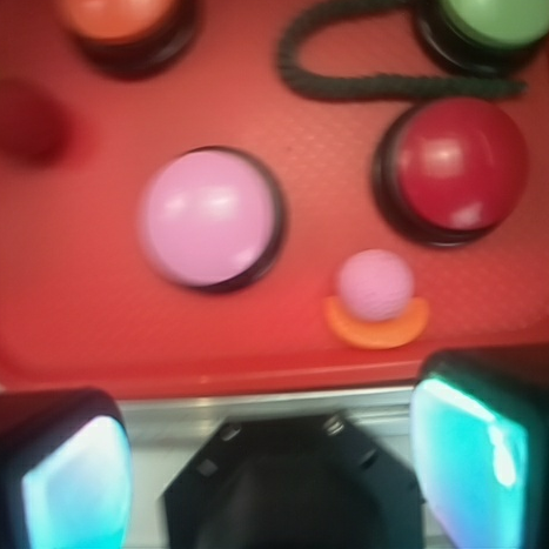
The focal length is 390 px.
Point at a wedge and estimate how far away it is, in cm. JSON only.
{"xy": [376, 328], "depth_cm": 21.9}
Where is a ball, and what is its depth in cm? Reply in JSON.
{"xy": [376, 286], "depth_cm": 20.0}
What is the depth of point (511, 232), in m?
0.23
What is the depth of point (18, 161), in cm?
24.1
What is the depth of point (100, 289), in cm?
23.9
